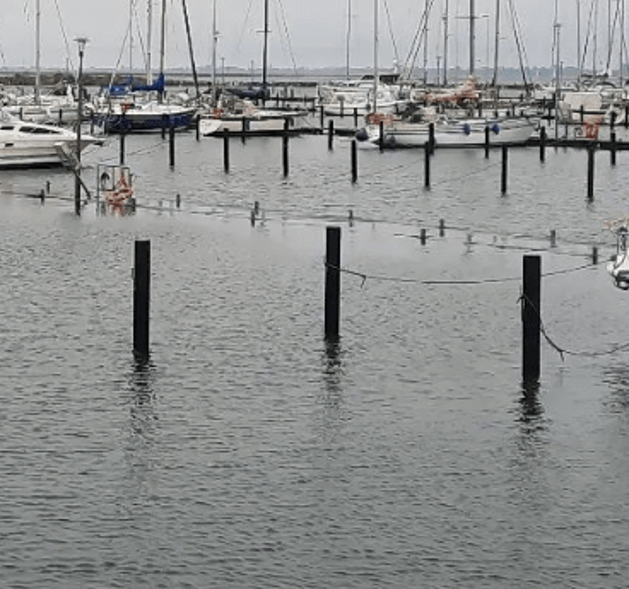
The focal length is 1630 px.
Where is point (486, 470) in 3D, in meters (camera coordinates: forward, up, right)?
(19.53, -2.09, 2.05)

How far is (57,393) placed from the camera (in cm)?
2407

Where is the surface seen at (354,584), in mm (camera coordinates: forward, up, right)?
(15535, -2721, 385)

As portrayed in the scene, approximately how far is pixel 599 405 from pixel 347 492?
5.66 metres

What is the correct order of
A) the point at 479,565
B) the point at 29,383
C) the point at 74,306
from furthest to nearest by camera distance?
1. the point at 74,306
2. the point at 29,383
3. the point at 479,565

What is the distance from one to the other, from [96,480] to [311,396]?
5266 mm

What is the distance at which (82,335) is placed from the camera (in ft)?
95.6

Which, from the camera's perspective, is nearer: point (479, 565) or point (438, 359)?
point (479, 565)

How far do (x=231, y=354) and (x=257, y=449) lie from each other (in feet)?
22.0

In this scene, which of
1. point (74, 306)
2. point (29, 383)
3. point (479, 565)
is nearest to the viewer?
point (479, 565)

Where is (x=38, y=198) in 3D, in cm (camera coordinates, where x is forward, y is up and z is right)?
(5720, 334, -954)

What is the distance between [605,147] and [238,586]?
6137 cm

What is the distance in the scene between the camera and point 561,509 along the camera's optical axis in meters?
18.0

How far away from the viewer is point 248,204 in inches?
2241

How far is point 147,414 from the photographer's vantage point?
22779 mm

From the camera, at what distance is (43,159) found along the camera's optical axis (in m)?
71.4

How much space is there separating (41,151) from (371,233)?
1163 inches

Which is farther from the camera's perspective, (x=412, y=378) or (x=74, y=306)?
(x=74, y=306)

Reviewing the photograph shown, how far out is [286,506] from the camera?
18175mm

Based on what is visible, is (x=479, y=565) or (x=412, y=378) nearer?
(x=479, y=565)

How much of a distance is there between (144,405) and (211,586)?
7.99 meters

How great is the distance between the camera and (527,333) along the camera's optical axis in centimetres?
2390

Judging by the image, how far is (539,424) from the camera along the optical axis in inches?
860
